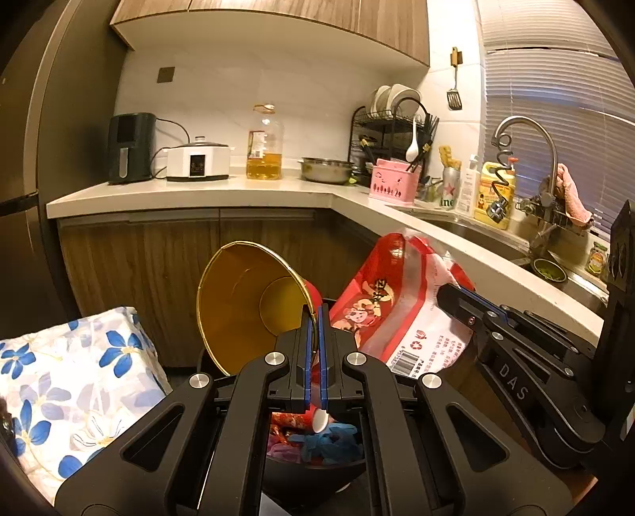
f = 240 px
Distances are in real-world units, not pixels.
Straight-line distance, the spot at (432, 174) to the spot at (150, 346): 122.1 centimeters.
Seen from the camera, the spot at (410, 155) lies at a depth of 87.2 centimeters.
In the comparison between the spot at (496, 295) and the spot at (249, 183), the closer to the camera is the spot at (496, 295).
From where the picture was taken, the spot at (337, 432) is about 30.0 centimeters away.
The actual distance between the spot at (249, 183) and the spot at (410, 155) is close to 64.0 centimeters.
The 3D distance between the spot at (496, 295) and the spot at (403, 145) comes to 101.6 centimeters.
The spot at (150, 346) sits 35.1 centimeters from the camera.
